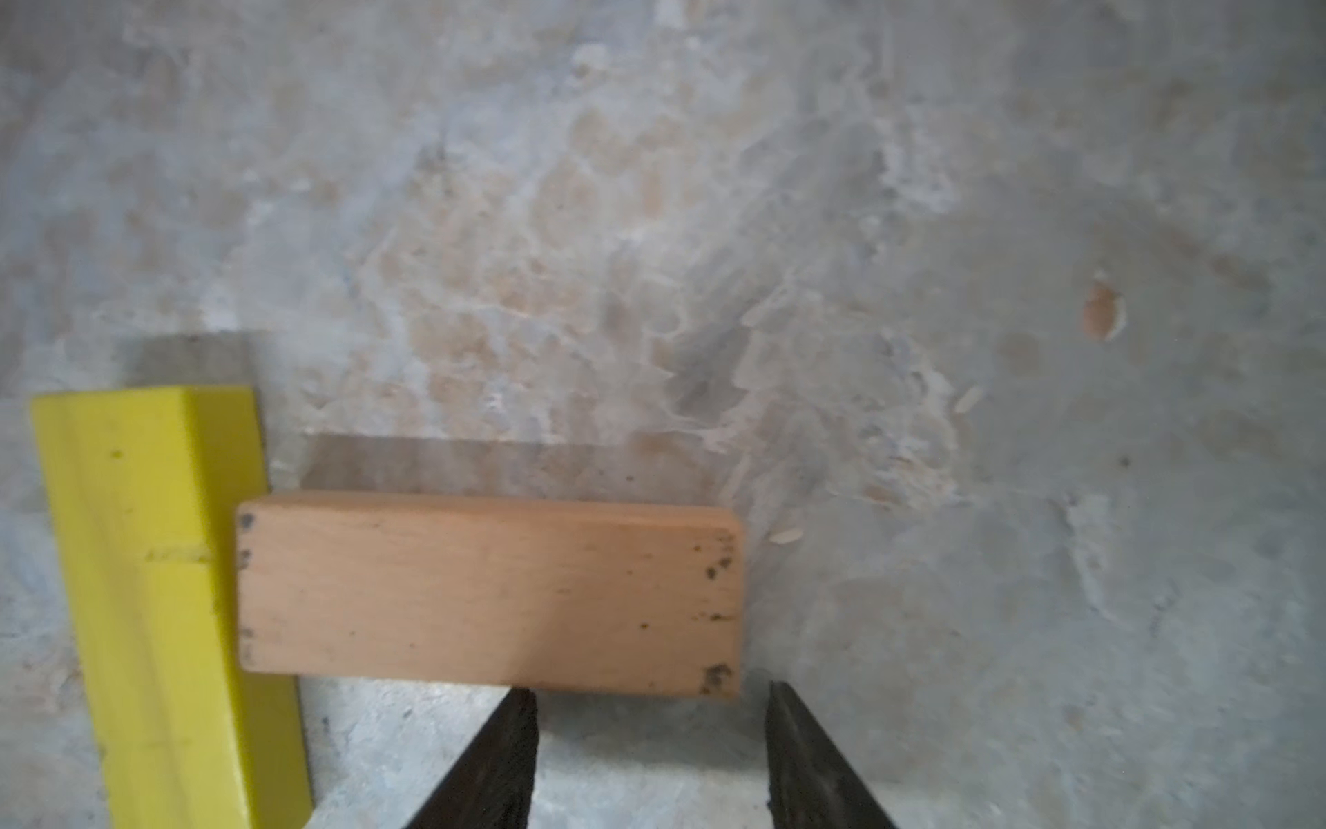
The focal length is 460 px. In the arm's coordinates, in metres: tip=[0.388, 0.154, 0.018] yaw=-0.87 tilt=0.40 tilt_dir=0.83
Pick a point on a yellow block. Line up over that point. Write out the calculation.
Yellow block: pixel (149, 456)
Where the gripper would land: (646, 696)
Gap right in the image ≈ -0.088 m
Gap up in the image ≈ 0.048 m
Image right, in the arm's axes = (cos(yaw), sin(yaw)) = (cos(-0.87), sin(-0.87)) = (0.645, -0.764)
Image up, in the arm's axes = (-sin(yaw), cos(yaw)) = (0.764, 0.645)
Move = gap right · image right + gap up · image up = -0.088 · (0.645, -0.764) + 0.048 · (0.764, 0.645) = (-0.020, 0.098) m
New position = tip + move = (0.388, 0.154) + (-0.020, 0.098) = (0.368, 0.252) m
Length of the move = √((-0.020)² + 0.098²) = 0.100 m
Already lined up (within 0.02 m)? 0.100 ≥ 0.02, so no
